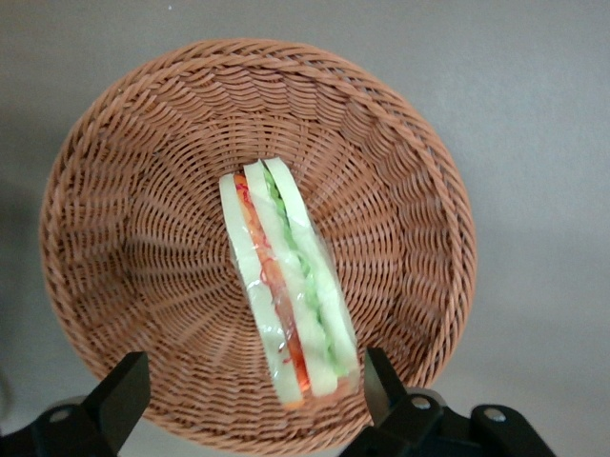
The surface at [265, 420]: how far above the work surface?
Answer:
38 mm.
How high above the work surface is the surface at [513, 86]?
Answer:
0 mm.
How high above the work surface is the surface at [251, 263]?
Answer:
89 mm.
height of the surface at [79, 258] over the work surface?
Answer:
40 mm.
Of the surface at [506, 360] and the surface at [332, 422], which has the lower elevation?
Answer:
The surface at [506, 360].
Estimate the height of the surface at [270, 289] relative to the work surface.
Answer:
101 mm.
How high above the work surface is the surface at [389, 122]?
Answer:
58 mm.
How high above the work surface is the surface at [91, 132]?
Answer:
56 mm.
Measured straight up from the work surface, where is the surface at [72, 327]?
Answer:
53 mm.
